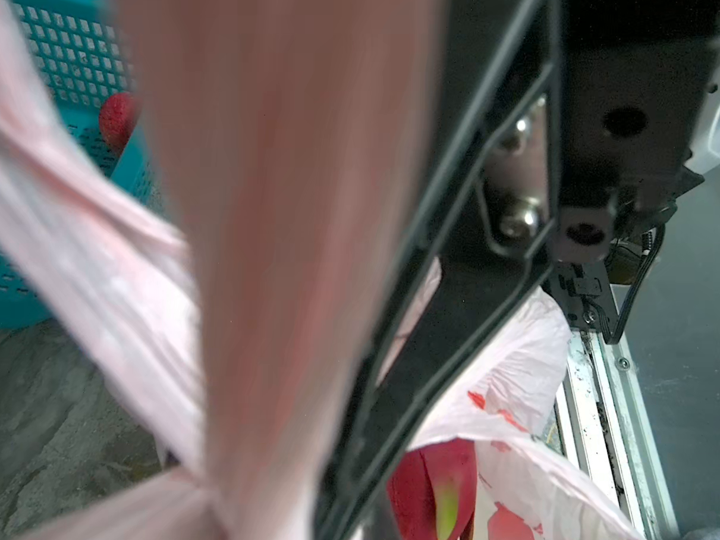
The point at (698, 439) — depth?
Options: 59.9 centimetres | 97.9 centimetres | 36.7 centimetres | 22.5 centimetres
-> 36.7 centimetres
Determine the additional camera distance of the point at (561, 411) over the point at (347, 507).
Options: 56.6 centimetres | 15.0 centimetres | 7.7 centimetres | 29.1 centimetres
-> 29.1 centimetres
Where along the depth axis is the point at (641, 301), counting from the camera?
Options: 78.8 centimetres | 41.9 centimetres
-> 41.9 centimetres
Depth estimate for the point at (662, 393), please.
Options: 77.6 centimetres | 18.6 centimetres | 38.0 centimetres
-> 38.0 centimetres
Along the viewing direction, how far away is the point at (660, 90)?
Options: 6.4 centimetres | 13.3 centimetres
-> 6.4 centimetres
What's the camera's distance to the point at (377, 519)?
Options: 7.8 centimetres | 5.1 centimetres
-> 7.8 centimetres
